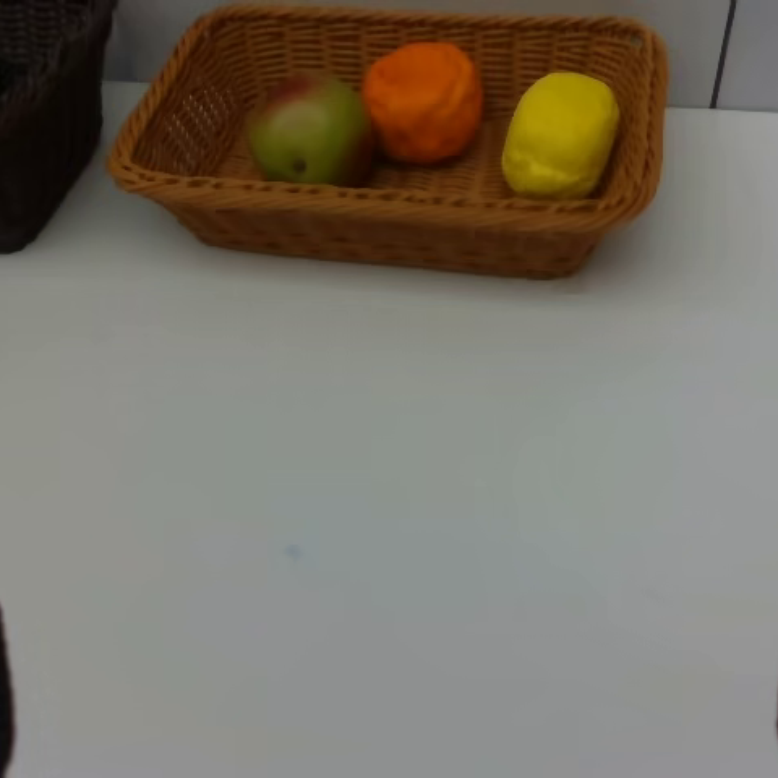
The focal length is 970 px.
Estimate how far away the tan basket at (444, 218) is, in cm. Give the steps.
Real span ≈ 29.7 cm
Edges: (121, 131), (661, 150)
Span in the image = sqrt((661 - 121)^2 + (150 - 131)^2) = 540 px
Distance = focal length * real span / span in the image = 970 * 29.7 / 540 = 53.4 cm
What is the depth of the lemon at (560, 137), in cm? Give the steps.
Real span ≈ 5.6 cm
Edges: (511, 121), (608, 153)
Span in the image = sqrt((608 - 511)^2 + (153 - 121)^2) = 102 px
Distance = focal length * real span / span in the image = 970 * 5.6 / 102 = 53.3 cm
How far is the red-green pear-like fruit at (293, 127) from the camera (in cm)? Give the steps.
Real span ≈ 7.1 cm
Edges: (248, 125), (371, 131)
Span in the image = sqrt((371 - 248)^2 + (131 - 125)^2) = 123 px
Distance = focal length * real span / span in the image = 970 * 7.1 / 123 = 56.0 cm
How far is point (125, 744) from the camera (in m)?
0.390
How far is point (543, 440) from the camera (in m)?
0.473
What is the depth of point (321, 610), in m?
0.421
